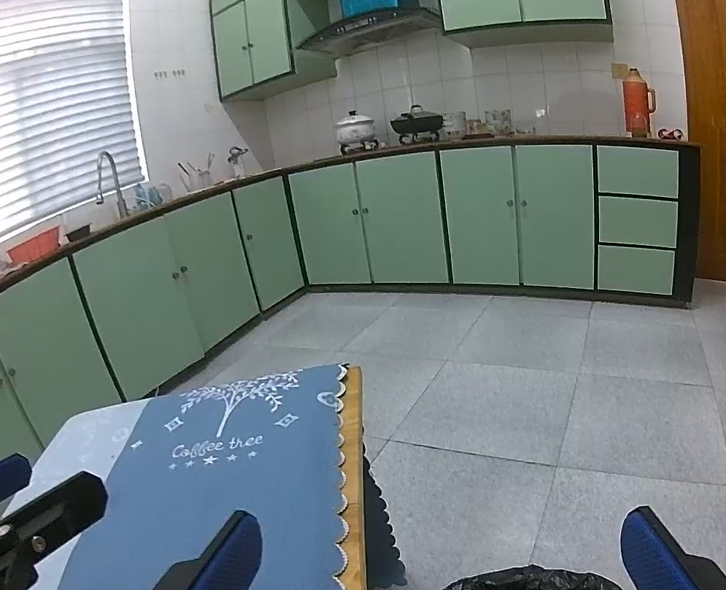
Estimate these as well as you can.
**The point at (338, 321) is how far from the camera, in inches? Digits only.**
87.7

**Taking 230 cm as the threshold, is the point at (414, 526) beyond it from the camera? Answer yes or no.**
no

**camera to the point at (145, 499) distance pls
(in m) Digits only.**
0.438

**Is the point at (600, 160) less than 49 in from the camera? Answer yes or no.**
no

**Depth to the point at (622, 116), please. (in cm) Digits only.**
198.0

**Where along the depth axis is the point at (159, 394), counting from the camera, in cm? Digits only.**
183.3

